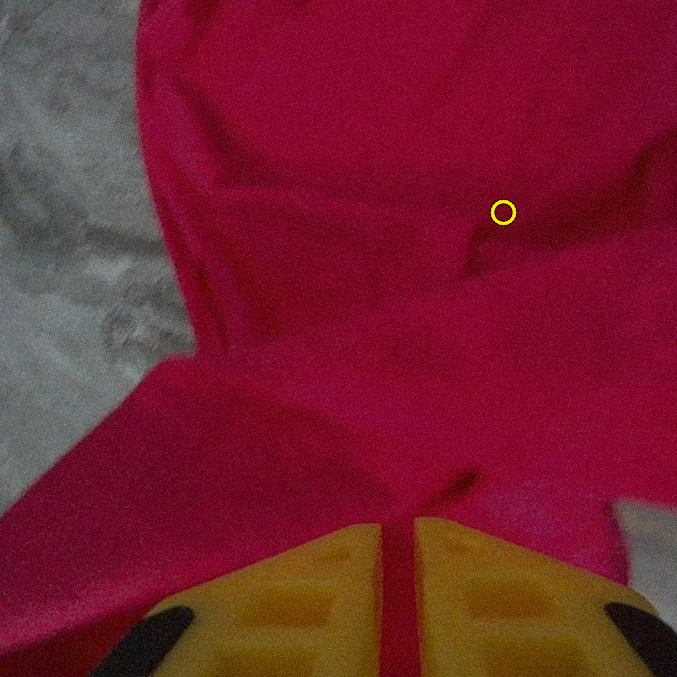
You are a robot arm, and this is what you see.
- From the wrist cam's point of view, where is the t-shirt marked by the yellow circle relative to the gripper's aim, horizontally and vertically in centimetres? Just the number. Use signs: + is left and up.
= [-4.3, 2.5]
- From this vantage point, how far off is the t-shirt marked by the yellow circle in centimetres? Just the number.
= 21.6
